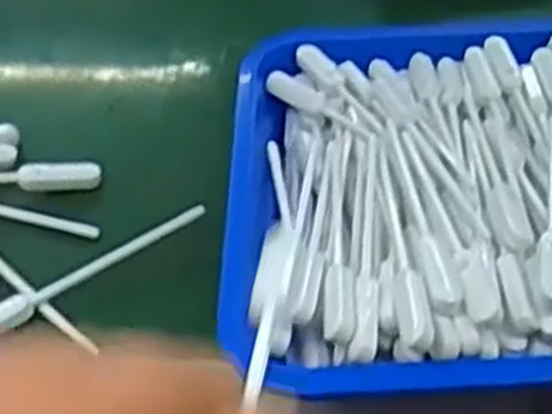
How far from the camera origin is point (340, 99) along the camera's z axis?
57.6 centimetres

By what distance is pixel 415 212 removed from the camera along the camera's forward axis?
1.615 feet

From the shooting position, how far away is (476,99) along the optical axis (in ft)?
1.847

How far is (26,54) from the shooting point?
2.404 ft

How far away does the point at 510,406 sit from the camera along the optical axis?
462 mm

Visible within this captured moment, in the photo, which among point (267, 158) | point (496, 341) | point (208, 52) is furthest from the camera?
point (208, 52)

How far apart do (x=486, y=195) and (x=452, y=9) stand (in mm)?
297

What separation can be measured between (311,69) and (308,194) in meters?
0.105

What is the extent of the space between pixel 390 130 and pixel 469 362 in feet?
0.512

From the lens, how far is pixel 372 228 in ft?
1.610

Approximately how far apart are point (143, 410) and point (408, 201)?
10.49 inches

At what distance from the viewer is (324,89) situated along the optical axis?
0.582 meters

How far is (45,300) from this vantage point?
52.6cm

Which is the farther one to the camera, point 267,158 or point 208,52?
point 208,52

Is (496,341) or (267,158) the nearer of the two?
(496,341)

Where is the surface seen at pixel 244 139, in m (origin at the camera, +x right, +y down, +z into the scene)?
(-0.017, -0.038, 0.544)

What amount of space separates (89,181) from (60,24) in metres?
0.229

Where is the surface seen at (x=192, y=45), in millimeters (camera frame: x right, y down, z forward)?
(-65, -127, 765)

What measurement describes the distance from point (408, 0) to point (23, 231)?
1.161ft

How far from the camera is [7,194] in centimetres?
59.2

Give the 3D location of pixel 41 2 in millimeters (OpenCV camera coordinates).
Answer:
(-184, -163, 779)

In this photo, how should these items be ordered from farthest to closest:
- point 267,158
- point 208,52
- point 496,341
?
point 208,52 → point 267,158 → point 496,341
